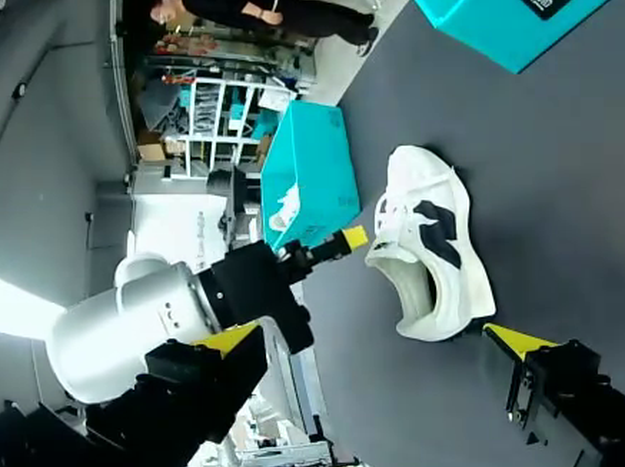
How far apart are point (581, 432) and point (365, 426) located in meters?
0.78

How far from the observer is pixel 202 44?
2.76 meters

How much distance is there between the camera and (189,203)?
4.96 m

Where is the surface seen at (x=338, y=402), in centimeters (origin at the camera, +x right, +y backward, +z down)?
(5.5, -81.0, 51.2)

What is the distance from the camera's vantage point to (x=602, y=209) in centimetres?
18.7

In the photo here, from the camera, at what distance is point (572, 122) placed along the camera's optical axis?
8.21 inches

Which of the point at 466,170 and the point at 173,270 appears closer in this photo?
the point at 173,270

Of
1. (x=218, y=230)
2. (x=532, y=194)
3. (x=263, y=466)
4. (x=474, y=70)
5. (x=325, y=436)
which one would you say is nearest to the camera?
(x=532, y=194)

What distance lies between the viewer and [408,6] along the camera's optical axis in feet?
1.49

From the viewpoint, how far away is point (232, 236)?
4306 mm

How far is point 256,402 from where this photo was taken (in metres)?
4.00

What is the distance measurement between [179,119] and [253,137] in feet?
3.68

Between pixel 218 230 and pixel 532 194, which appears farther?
pixel 218 230

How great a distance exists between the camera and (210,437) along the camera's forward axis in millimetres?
71

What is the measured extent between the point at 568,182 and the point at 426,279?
226 mm

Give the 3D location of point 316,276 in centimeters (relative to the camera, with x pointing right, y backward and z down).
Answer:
(1.1, -91.3, 13.0)

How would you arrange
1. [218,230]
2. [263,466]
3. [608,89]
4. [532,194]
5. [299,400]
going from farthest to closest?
[218,230], [263,466], [299,400], [532,194], [608,89]

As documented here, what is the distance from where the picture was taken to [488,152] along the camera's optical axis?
32.6 centimetres

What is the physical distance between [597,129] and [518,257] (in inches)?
6.97

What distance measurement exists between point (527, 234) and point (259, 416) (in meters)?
4.68

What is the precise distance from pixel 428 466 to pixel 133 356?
548 mm

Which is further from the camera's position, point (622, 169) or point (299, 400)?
point (299, 400)

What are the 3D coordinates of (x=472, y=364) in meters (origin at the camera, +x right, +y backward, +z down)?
(0.216, -0.352, 0.191)
